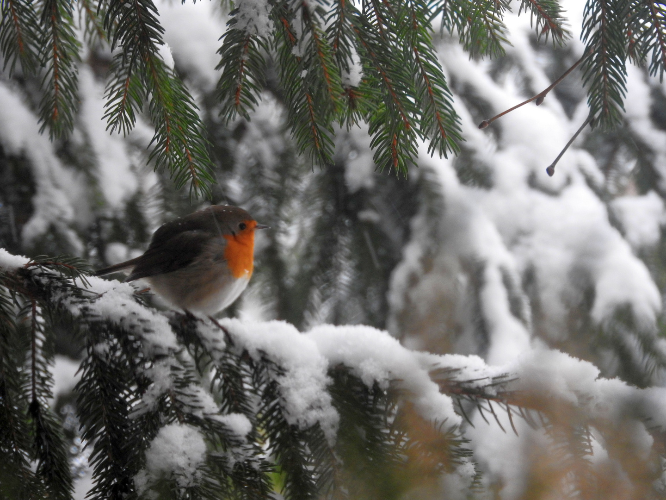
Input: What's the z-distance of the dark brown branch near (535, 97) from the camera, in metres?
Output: 0.472 m
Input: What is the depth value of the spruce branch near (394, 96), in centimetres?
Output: 50.0 cm
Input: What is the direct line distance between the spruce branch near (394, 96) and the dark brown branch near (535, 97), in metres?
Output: 0.102 m
